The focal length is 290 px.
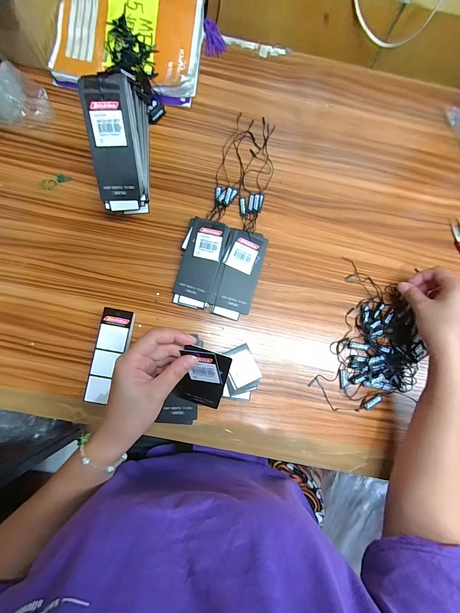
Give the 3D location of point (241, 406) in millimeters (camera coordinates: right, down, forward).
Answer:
(15, 137, 376)

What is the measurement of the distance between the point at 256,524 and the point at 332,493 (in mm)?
903

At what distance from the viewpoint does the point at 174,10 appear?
458 millimetres

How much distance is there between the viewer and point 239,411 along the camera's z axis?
0.374 meters

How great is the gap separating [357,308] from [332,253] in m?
0.088

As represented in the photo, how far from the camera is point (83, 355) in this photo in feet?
1.260

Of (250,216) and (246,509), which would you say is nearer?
(246,509)

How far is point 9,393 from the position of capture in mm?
355

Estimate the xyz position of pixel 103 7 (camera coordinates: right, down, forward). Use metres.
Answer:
(-0.184, -0.429, 0.453)

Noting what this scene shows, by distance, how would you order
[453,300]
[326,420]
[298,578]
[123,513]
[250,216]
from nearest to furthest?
1. [298,578]
2. [123,513]
3. [453,300]
4. [326,420]
5. [250,216]

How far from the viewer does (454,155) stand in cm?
46.7

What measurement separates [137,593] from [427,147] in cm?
63.8

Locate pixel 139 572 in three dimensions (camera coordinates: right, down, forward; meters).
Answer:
(-0.063, 0.187, 0.183)

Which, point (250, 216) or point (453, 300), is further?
point (250, 216)

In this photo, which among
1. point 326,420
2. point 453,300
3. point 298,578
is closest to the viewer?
point 298,578

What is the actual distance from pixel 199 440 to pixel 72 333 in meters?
0.226

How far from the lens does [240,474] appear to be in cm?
33.4

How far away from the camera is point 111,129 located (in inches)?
13.45

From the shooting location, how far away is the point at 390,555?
25.6 centimetres

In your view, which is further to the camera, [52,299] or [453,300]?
[52,299]

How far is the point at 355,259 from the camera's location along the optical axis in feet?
1.408

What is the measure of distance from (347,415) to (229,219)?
32.1cm

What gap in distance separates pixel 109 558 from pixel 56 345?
0.900 feet
